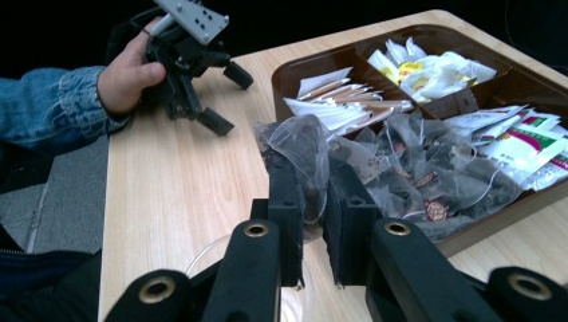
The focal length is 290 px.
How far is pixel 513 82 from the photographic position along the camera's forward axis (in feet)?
1.059

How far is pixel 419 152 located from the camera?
0.871 feet

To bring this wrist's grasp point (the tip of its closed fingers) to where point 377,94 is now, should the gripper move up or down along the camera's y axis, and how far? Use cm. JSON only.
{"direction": "up", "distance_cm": 8.0}

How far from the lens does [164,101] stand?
0.320 m

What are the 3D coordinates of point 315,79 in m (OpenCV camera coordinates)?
(0.038, -0.096, 0.346)

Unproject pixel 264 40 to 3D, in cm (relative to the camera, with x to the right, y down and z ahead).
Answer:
(-5.8, -36.9, 89.6)

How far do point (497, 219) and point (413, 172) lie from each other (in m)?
0.070

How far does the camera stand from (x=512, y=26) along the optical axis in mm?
1268

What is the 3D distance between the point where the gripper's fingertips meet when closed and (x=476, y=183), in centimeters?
18.3

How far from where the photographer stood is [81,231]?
1.025 m

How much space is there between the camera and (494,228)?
0.239 m

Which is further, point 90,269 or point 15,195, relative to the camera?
point 15,195

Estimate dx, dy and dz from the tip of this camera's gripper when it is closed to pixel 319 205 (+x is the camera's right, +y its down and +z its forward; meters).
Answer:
(0.003, 0.008, -0.016)

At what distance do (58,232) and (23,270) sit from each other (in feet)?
2.723

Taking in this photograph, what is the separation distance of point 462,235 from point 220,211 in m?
0.208

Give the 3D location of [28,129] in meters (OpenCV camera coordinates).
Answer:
(-0.291, -0.036, 0.330)

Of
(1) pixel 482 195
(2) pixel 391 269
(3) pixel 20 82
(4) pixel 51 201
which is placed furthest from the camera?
(4) pixel 51 201

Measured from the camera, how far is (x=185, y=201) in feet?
0.990

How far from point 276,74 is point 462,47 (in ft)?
0.785

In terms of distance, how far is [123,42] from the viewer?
34.4 centimetres

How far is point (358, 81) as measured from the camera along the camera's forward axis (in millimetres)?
362

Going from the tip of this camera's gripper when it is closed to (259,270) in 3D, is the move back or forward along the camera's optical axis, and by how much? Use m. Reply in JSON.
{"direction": "back", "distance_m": 0.056}

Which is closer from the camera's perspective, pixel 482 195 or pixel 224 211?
pixel 482 195

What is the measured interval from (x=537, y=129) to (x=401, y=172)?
0.142 meters

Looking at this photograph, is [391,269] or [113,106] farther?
[113,106]

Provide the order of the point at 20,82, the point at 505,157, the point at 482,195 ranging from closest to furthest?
1. the point at 482,195
2. the point at 505,157
3. the point at 20,82

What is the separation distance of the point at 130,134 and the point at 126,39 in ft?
0.377
